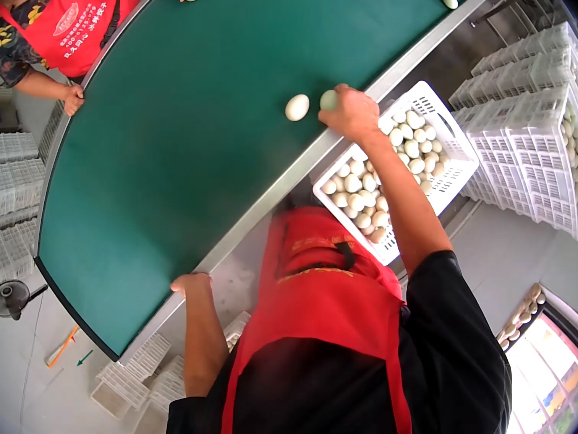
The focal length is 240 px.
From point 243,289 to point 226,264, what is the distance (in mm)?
261

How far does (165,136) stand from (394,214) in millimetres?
572

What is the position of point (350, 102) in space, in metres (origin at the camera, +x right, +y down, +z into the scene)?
(0.112, -0.205, 0.377)

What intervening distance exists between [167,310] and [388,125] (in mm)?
893

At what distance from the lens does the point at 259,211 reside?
0.52 meters

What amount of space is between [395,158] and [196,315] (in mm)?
480

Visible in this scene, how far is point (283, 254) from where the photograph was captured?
0.56m

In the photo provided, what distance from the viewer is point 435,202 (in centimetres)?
61.9

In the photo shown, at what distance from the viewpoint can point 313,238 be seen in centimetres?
59.3

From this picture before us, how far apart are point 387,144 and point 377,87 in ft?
0.56

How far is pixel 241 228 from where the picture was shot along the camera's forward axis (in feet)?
1.73

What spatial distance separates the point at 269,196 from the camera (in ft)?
1.66

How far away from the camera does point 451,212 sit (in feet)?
4.14

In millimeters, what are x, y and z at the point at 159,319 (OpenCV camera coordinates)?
(-417, 336, 626)

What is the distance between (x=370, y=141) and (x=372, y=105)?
0.08 metres

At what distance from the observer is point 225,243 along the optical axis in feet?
1.79

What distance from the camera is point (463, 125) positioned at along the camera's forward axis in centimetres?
81.7

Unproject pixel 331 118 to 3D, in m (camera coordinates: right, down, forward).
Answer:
(0.083, -0.187, 0.415)
